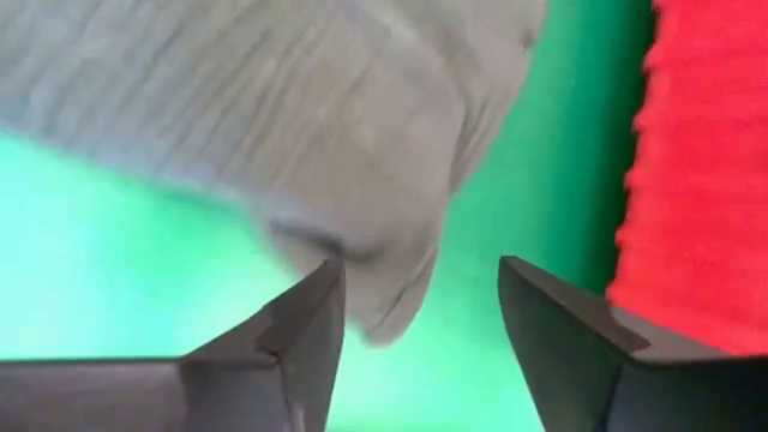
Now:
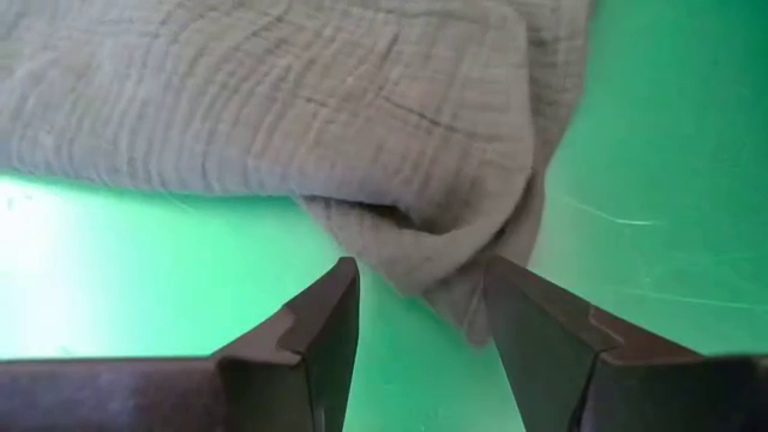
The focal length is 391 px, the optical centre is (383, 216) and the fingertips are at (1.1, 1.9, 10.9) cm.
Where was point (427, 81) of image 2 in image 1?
[382, 129]
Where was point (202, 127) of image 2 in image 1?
[180, 126]
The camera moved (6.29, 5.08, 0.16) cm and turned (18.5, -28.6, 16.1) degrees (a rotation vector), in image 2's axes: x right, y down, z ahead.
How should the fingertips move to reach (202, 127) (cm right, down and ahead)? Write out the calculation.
Same point in image 1: (180, 126)
Lens distortion: small
With the camera's turn undone = (180, 126) rotated by (-18.5, 28.6, -16.1) degrees = (393, 285)
Shift in x = 393 − 202 = 191 px
Pixels from centre = 393 − 383 = 10 px
Depth = (focal length × move right − pixels from centre × move ahead) ÷ shift = (391 × 6.29 − 10 × 0.16) ÷ 191 = (2459.39 − 1.6) ÷ 191 = 2457.79 ÷ 191 = 12.9 cm
Right of the camera = (x − centre x) × depth ÷ focal length = (202 − 383) × 12.9 ÷ 391 = -6.0 cm
Down from the camera = (y − centre y) × depth ÷ focal length = (127 − 216) × 12.9 ÷ 391 = -2.9 cm
From the fingertips = (right, down, depth) − fingertips = (-6.0, -2.9, 12.9) − (1.1, 1.9, 10.9) = (-7.1, -4.8, 2.0) cm
Between the fingers? no
